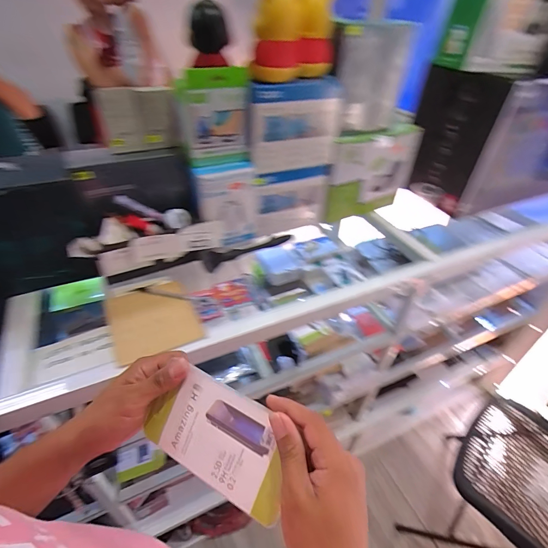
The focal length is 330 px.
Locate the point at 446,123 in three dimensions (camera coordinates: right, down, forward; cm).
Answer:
(42.2, -36.8, 81.3)

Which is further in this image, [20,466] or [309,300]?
[309,300]

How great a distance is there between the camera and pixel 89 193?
22.65 inches

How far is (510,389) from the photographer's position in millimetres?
1468

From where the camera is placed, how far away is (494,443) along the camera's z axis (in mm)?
1075

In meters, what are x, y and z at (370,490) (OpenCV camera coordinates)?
(0.398, 0.891, 1.368)

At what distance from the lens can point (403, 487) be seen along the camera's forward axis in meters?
1.485

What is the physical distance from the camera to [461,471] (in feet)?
3.303

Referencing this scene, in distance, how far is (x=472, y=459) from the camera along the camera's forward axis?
101.6cm

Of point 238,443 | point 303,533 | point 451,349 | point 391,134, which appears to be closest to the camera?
point 303,533

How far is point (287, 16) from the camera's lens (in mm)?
519

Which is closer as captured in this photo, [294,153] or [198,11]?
[198,11]

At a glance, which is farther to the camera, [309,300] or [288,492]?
[309,300]

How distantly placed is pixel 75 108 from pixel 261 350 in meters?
2.027

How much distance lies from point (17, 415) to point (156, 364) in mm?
244

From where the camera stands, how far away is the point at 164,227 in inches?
24.66

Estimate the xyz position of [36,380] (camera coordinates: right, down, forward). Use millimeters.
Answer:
(-344, 154, 481)

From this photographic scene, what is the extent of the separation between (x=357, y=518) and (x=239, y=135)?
1.882 feet

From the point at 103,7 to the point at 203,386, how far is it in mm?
1381

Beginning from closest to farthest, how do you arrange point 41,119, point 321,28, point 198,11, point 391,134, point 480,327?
1. point 198,11
2. point 321,28
3. point 391,134
4. point 41,119
5. point 480,327

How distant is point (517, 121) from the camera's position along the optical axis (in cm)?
71.1

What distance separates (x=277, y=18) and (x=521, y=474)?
1341 mm

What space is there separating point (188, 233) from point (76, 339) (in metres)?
0.258
